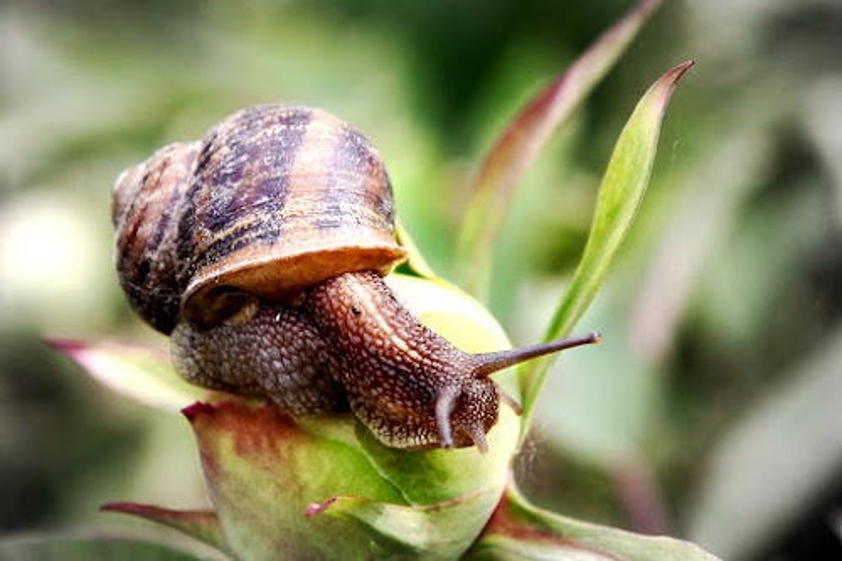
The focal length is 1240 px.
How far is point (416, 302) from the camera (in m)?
0.13
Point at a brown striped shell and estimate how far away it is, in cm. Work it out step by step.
Location: (251, 213)
Edge pixels: (117, 253), (386, 176)
Span in the image = √((386 - 117)² + (253 - 176)²) = 280 px
True span ≈ 3.0 cm
Distance from the camera = focal length × true span / span in the image = 1240 × 3.0 / 280 = 13.3 cm
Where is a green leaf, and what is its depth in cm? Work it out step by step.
Location: (610, 218)
Edge pixels: (526, 420), (684, 63)
Span in the image = √((684 - 526)² + (420 - 63)²) = 390 px
True span ≈ 3.8 cm
Distance from the camera = focal length × true span / span in the image = 1240 × 3.8 / 390 = 12.1 cm
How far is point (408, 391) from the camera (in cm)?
12.9
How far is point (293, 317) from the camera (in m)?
0.14
